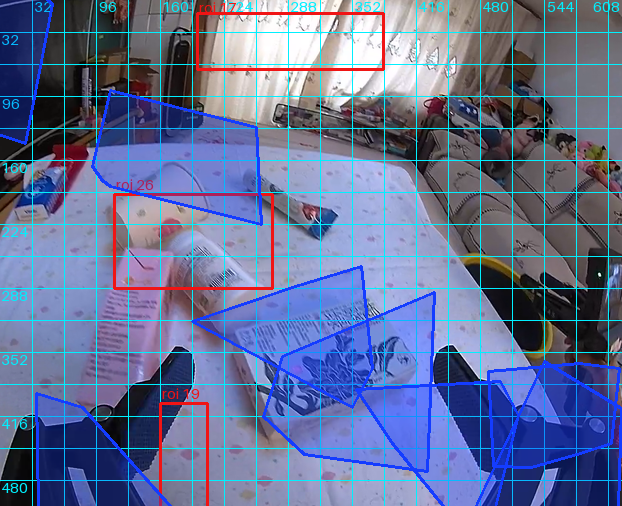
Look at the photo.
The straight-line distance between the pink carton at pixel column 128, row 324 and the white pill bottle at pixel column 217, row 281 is 7.0 centimetres.
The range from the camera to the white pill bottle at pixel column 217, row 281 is 19.8 centimetres.
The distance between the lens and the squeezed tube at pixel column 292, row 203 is 33.5 centimetres.
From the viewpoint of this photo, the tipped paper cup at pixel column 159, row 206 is 24.2 centimetres away.
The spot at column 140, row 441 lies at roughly 5.9 centimetres from the camera.
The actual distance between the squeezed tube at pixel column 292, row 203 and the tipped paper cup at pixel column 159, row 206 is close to 14.9 centimetres.
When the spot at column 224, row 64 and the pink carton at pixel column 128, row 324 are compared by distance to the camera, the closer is the pink carton at pixel column 128, row 324.
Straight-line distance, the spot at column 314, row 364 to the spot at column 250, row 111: 284.3 centimetres.
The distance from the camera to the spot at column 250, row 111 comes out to 257.2 centimetres.
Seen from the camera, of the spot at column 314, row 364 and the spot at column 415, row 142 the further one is the spot at column 415, row 142.
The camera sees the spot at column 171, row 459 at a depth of 13.6 centimetres.
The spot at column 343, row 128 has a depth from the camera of 239.8 centimetres.
